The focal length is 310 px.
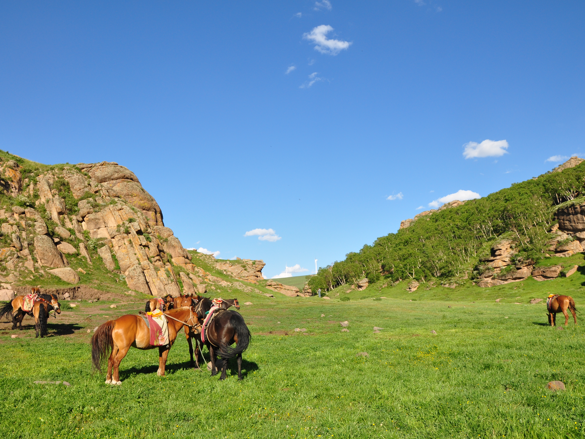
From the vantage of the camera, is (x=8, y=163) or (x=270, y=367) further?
(x=8, y=163)

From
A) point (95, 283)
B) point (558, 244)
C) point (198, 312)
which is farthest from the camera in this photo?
point (558, 244)

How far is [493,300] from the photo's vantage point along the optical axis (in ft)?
211

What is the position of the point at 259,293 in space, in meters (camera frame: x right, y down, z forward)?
(-7.27, 15.84, 67.25)

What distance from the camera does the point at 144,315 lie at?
36.1 ft

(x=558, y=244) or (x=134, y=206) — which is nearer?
(x=134, y=206)

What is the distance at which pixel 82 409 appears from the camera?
302 inches

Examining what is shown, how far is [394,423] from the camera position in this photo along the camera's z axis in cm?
717

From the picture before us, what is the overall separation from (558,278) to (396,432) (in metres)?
83.2

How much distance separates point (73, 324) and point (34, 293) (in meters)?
4.09

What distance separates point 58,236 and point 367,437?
166 ft

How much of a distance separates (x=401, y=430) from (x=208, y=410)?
14.8 feet

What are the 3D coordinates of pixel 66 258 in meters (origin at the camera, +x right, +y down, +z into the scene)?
(-30.38, 5.32, 41.04)

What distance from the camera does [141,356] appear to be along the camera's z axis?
14.4 m

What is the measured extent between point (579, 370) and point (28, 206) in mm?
56576

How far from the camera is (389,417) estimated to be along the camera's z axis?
7.41m

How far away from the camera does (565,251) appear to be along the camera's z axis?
7609 cm

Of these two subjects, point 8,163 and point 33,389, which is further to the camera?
point 8,163

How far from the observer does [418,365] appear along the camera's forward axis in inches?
472

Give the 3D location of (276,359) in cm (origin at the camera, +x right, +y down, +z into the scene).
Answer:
(-73, 606, 1359)

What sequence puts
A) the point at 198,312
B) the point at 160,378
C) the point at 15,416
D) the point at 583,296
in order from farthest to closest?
the point at 583,296, the point at 198,312, the point at 160,378, the point at 15,416

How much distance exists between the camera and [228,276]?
235 feet

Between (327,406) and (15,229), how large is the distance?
4418 centimetres
